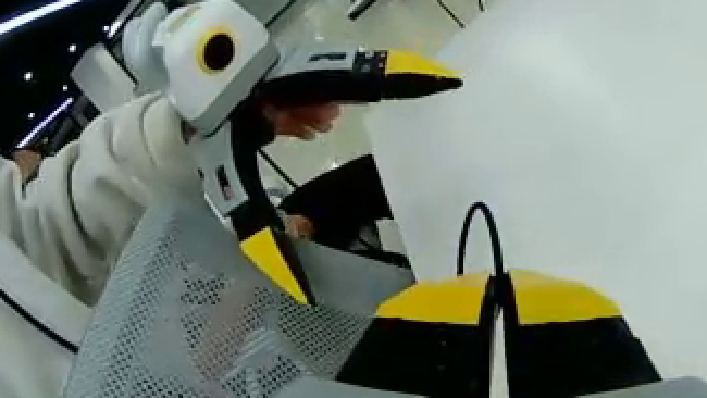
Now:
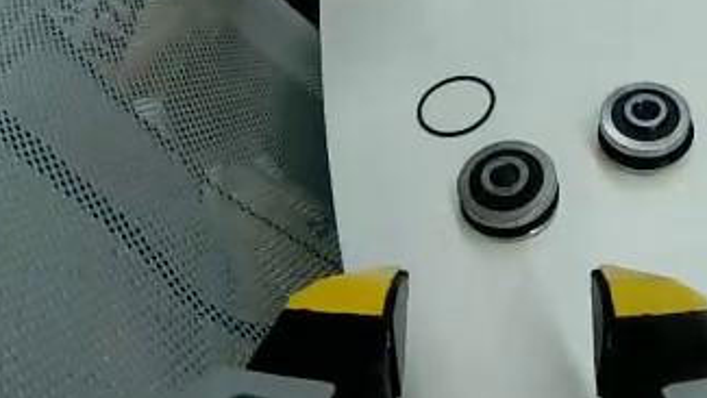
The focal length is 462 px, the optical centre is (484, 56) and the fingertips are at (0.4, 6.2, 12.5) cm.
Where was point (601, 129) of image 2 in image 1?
out of view
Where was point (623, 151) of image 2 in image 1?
out of view
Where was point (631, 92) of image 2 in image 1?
out of view
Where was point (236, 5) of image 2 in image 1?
[317, 287]
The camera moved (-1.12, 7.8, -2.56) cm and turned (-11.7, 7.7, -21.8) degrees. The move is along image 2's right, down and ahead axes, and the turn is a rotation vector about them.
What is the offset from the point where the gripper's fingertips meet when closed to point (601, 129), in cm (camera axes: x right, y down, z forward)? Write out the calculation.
Same point in image 1: out of view, so can't triangulate
Depth ≈ 19.9 cm
Right of the camera ≈ 5.2 cm
Down from the camera ≈ 3.2 cm
From the fingertips = (right, down, depth) - fingertips = (5.2, 3.2, 19.9) - (0.4, 6.2, 12.5) = (4.8, -3.0, 7.4) cm
Would the fingertips close on that exact spot? no
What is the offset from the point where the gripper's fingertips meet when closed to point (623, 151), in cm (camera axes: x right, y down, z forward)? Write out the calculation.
Same point in image 1: out of view, so can't triangulate
Depth ≈ 18.9 cm
Right of the camera ≈ 5.9 cm
Down from the camera ≈ 4.0 cm
From the fingertips = (right, down, depth) - fingertips = (5.9, 4.0, 18.9) - (0.4, 6.2, 12.5) = (5.5, -2.2, 6.4) cm
Would the fingertips close on that exact spot? no
